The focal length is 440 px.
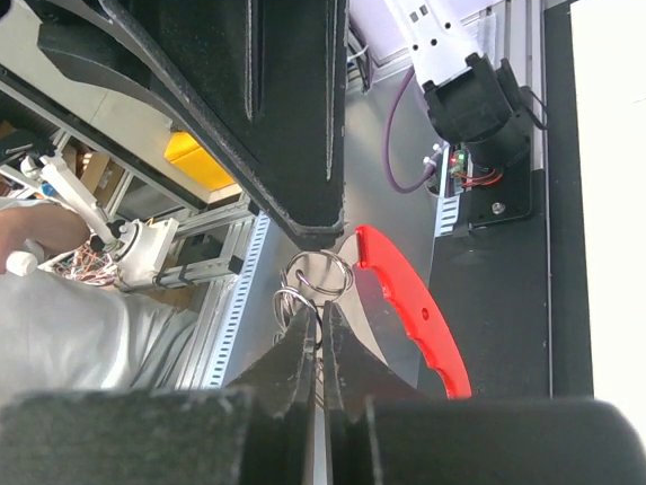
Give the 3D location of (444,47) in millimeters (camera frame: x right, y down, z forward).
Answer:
(116, -185, 423)

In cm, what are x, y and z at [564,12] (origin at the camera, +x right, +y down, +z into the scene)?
(33.0, -31.3, 60.6)

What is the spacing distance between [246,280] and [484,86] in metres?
0.486

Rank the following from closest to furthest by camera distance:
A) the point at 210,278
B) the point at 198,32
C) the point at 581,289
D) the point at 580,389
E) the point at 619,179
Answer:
the point at 198,32 < the point at 580,389 < the point at 581,289 < the point at 619,179 < the point at 210,278

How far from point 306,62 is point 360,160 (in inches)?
24.06

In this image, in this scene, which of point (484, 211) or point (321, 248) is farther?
point (484, 211)

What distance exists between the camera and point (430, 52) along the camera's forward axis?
1.404 feet

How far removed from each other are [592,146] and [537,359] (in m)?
0.244

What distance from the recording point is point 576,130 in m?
0.499

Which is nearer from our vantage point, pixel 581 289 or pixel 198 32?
pixel 198 32

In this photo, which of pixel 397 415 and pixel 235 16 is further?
pixel 235 16

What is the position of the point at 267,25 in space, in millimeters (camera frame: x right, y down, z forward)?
(-14, -56, 116)

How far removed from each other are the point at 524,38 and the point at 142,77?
0.633 meters

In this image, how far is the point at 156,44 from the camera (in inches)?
4.42

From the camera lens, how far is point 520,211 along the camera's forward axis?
1.569 feet

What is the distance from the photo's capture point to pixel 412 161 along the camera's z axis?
2.105 feet

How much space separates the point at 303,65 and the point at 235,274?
69.0 centimetres

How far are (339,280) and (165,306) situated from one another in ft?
3.067

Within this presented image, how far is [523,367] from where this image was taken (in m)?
0.402

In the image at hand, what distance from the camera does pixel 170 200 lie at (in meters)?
2.900

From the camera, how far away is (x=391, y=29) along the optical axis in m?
0.764

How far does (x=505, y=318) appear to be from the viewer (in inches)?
17.12

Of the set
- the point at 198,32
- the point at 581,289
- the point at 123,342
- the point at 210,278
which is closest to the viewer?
the point at 198,32
